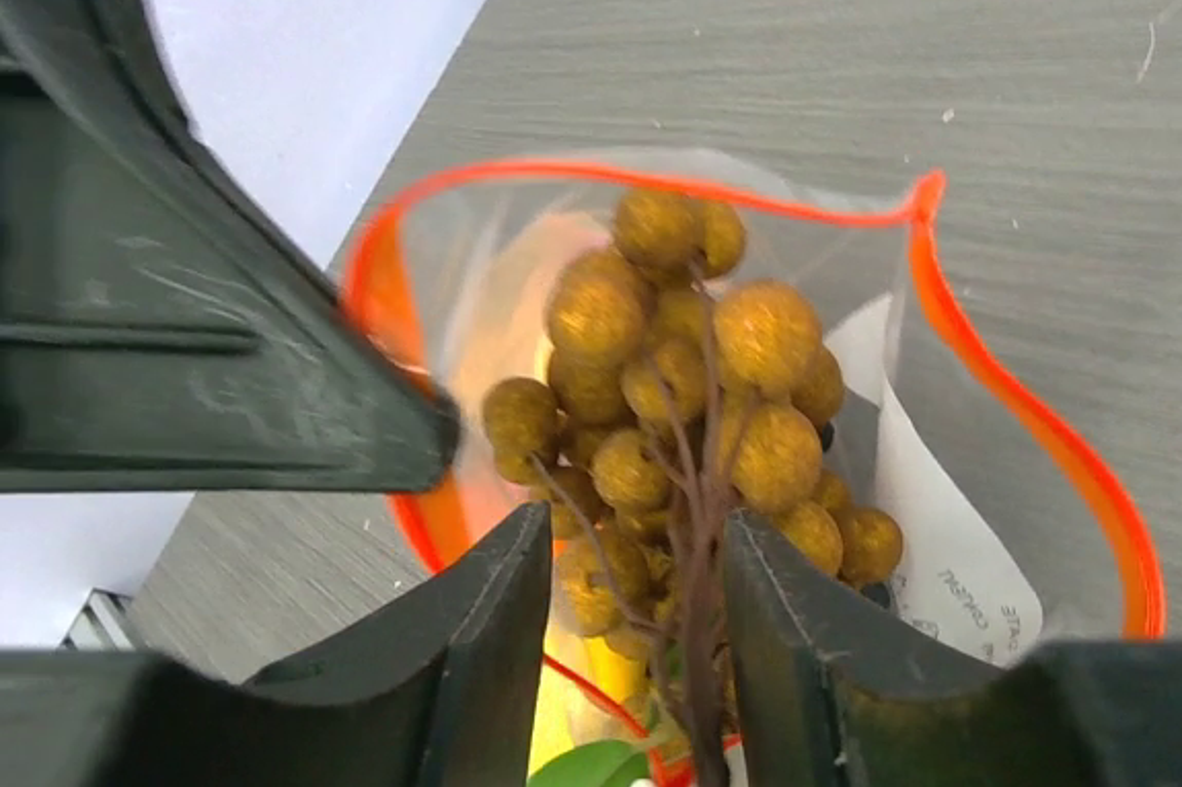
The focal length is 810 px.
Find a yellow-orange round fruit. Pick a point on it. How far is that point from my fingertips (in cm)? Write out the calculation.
Where the fingertips would meet: at (634, 523), depth ≈ 14.9 cm
Yellow-orange round fruit: at (765, 323), depth ≈ 16.5 cm
Ahead = object depth - fingertip depth = 16.5 - 14.9 = 1.6 cm
Right of the fingertips ≈ 2.6 cm
Down from the fingertips ≈ -3.9 cm
Straight-line distance = √(ahead² + right² + down²) = √(1.6² + 2.6² + (-3.9)²) = 5.0 cm
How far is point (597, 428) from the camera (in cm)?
18.1
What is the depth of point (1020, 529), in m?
0.298
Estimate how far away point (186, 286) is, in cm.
12.7
